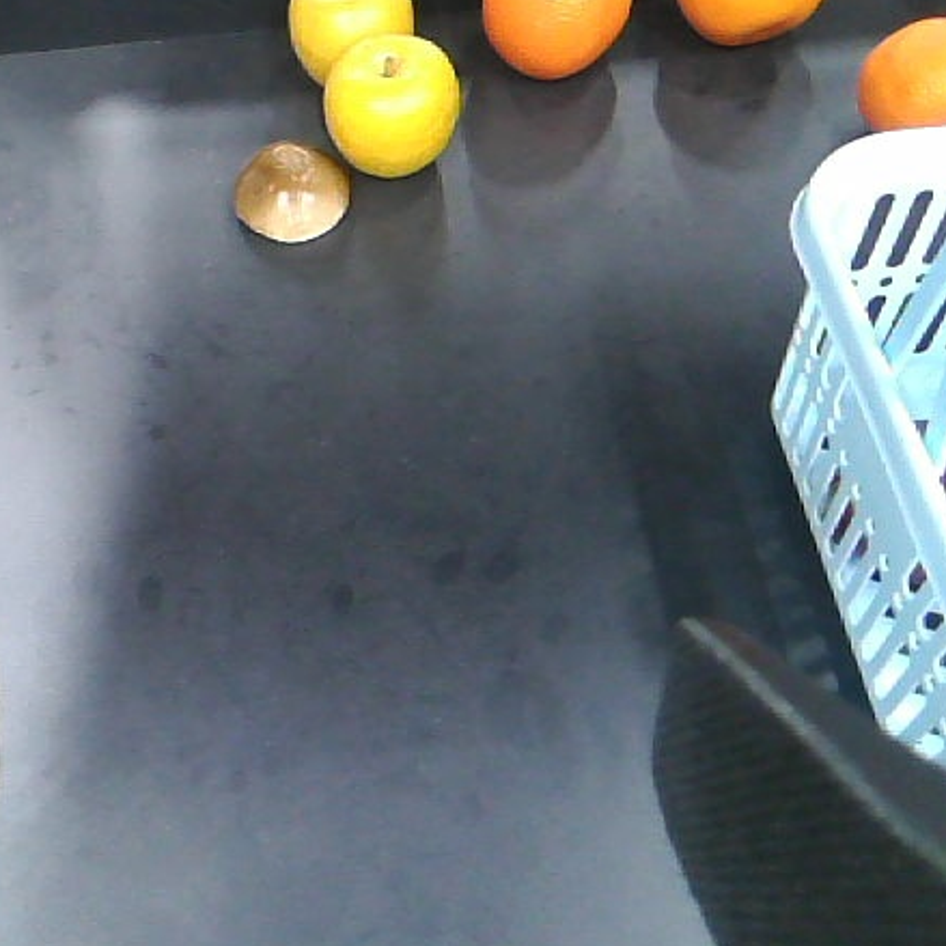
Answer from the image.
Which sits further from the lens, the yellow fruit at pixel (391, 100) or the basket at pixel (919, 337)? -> yellow fruit
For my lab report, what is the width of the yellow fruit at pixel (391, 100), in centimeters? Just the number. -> 7.8
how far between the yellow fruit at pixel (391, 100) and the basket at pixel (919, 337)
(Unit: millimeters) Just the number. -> 298
